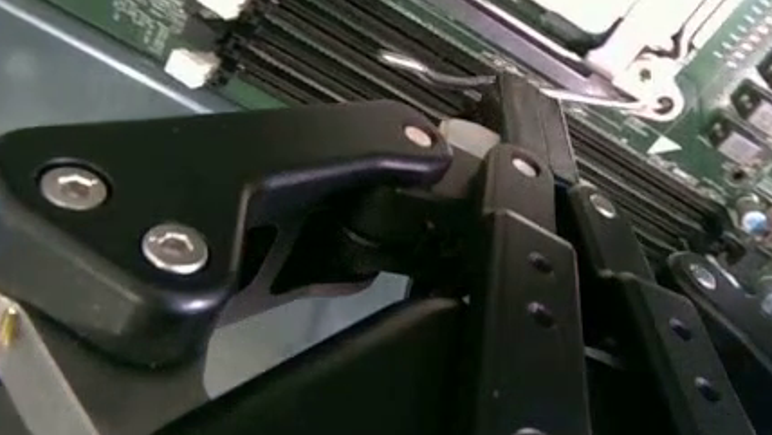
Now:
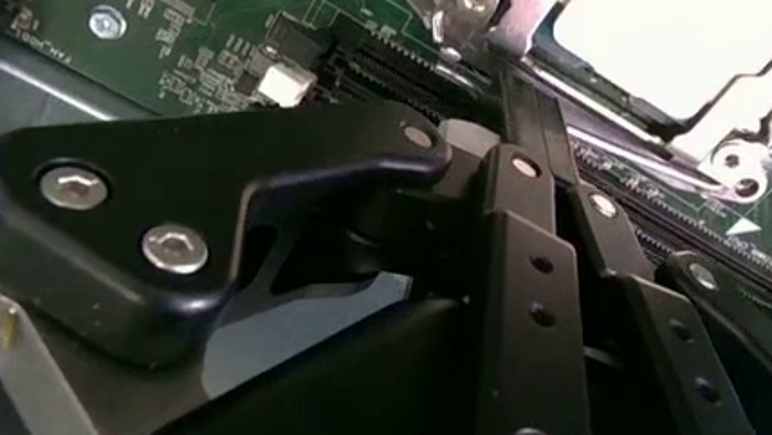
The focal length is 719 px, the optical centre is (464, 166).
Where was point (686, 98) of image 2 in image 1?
[598, 13]
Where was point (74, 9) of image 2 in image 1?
out of view
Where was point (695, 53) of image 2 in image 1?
out of view
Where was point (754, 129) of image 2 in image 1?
[667, 46]
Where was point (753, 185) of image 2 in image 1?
[669, 103]
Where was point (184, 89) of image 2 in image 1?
[136, 10]
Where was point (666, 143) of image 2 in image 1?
[583, 59]
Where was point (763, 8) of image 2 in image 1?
out of view
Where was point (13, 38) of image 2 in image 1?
out of view
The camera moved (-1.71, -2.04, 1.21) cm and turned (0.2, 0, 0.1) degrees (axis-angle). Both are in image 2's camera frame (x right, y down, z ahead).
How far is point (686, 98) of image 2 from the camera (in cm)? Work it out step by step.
Same point in image 1: (598, 13)
Lens distortion: small
With the camera's turn undone = (598, 13) rotated by (-0.2, 0, -0.1) degrees = (598, 15)
Shift in x = 598 - 686 = -88 px
Pixels from centre = 598 - 464 = 134 px
Depth = (focal length * move right - pixels from centre * move ahead) / shift = (719 * (-1.71) - 134 * 1.21) / (-88) = (-1229.49 - 162.14) / (-88) = -1391.63 / (-88) = 15.8 cm
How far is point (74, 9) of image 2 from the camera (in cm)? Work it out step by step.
Same point in image 1: out of view, so can't triangulate
Depth ≈ 15.7 cm
